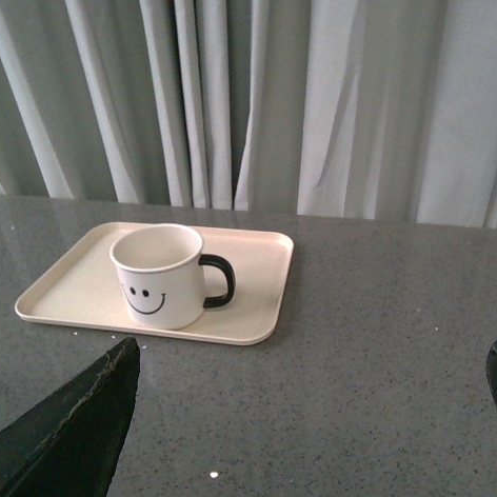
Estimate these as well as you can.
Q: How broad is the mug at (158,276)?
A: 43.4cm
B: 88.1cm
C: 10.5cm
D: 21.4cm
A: C
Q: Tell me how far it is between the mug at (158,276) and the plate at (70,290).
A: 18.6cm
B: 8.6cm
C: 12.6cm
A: A
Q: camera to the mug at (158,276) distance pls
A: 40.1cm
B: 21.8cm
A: A
